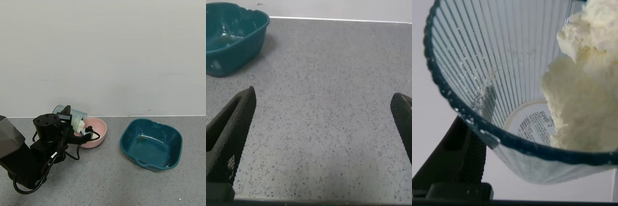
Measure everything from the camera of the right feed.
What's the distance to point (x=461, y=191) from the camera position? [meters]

Around 0.063m.

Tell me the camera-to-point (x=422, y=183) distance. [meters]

Around 0.068m.

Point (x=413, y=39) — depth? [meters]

Around 0.472m.

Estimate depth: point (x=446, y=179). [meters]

Around 0.069m.

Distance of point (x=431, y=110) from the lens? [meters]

Around 0.521m.

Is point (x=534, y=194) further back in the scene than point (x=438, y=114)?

Yep.

